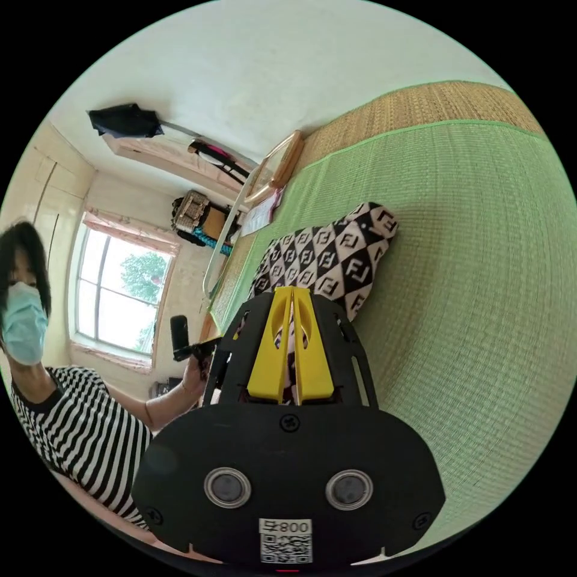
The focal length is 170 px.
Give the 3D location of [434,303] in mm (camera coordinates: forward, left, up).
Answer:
(152, -170, -9)

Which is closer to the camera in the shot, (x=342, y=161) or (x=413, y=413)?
(x=413, y=413)

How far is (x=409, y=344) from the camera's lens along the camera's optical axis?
16.2cm

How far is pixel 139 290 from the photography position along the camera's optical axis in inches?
96.71

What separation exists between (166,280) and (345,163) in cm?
329.5

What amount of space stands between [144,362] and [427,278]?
4330mm

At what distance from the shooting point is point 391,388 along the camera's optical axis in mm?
160

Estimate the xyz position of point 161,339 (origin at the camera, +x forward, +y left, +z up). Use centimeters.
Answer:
(275.0, 257.9, -89.4)

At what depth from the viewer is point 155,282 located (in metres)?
2.581

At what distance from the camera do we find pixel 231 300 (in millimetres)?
740

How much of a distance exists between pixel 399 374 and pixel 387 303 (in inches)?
3.68

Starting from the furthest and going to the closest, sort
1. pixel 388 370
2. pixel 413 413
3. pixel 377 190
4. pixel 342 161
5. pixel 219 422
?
pixel 342 161 > pixel 377 190 > pixel 388 370 > pixel 413 413 > pixel 219 422

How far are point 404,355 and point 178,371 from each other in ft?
13.729

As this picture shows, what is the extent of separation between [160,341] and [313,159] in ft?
12.427

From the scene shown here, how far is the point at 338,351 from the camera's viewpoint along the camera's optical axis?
7.5 centimetres

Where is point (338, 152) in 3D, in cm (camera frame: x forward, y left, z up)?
(40.2, -15.5, 45.1)

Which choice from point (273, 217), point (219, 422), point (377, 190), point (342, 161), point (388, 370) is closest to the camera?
point (219, 422)

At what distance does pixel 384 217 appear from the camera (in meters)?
0.213

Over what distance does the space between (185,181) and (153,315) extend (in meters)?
2.544

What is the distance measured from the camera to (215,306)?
2.921 ft

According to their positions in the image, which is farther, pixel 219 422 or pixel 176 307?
pixel 176 307

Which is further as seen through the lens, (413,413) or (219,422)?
(413,413)

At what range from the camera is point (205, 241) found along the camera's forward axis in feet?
7.657
